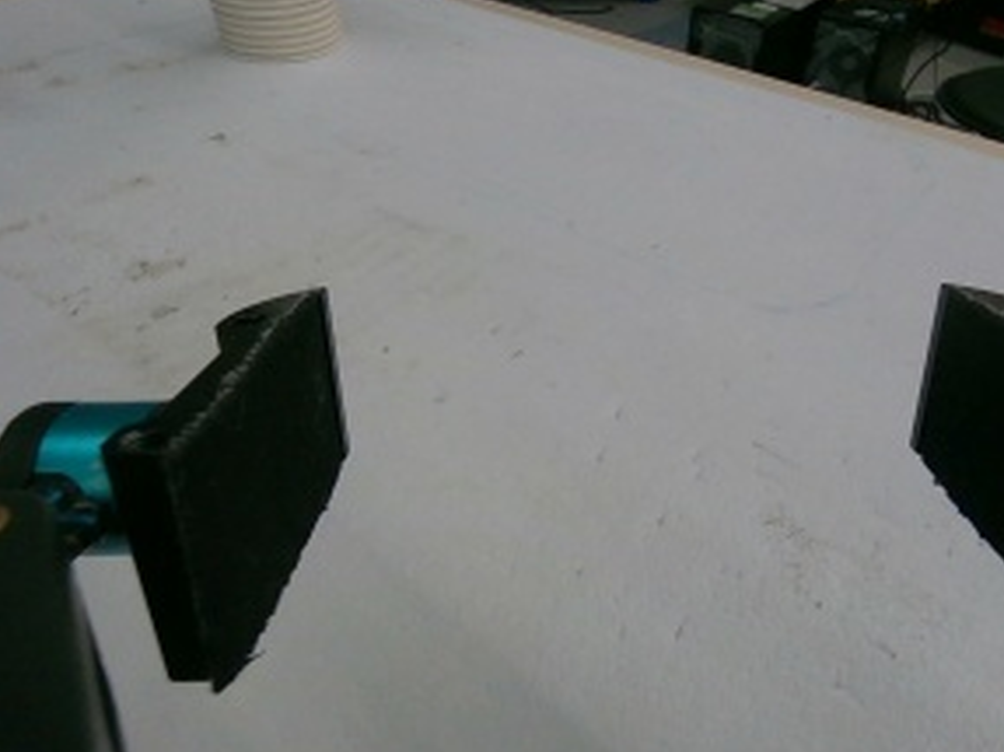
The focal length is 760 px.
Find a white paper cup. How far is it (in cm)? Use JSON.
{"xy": [274, 5], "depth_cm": 43.3}
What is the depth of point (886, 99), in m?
1.684
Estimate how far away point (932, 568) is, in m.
0.198
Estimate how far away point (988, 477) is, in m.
0.095
